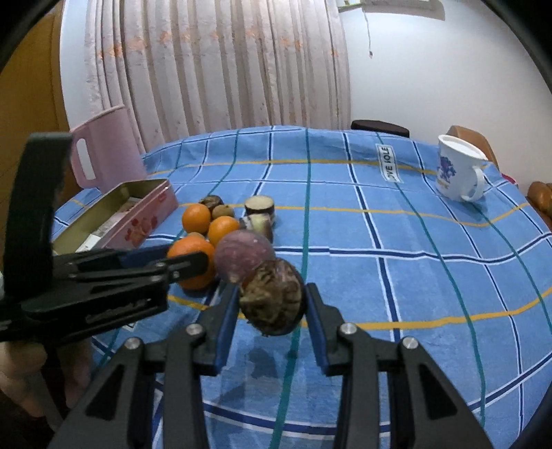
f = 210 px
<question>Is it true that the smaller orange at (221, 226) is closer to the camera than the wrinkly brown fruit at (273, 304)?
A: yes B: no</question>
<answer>B: no</answer>
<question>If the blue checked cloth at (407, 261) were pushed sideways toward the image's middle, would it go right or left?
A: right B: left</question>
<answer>B: left</answer>
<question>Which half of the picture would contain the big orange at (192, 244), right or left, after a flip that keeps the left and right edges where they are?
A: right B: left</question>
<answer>B: left</answer>
